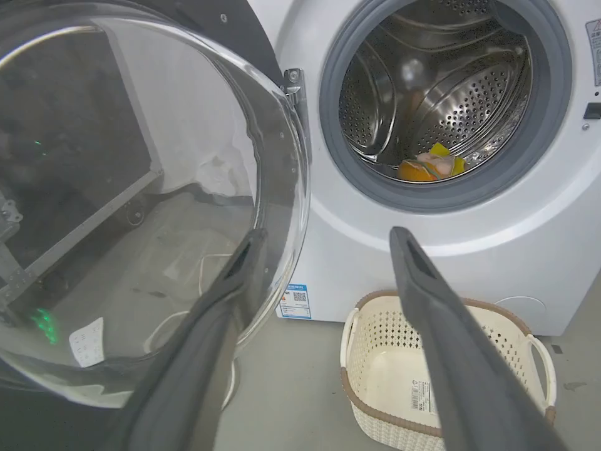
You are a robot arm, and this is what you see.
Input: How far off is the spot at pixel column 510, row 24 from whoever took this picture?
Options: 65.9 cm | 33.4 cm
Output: 33.4 cm
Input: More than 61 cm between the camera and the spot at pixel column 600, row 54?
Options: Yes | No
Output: No
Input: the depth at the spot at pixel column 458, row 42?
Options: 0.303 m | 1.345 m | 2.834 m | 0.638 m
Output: 0.638 m
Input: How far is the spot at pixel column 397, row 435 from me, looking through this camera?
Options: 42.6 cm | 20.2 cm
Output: 42.6 cm
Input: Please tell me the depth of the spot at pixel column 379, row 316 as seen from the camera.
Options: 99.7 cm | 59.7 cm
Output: 59.7 cm
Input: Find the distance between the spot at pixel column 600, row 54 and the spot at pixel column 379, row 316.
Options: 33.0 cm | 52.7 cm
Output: 52.7 cm
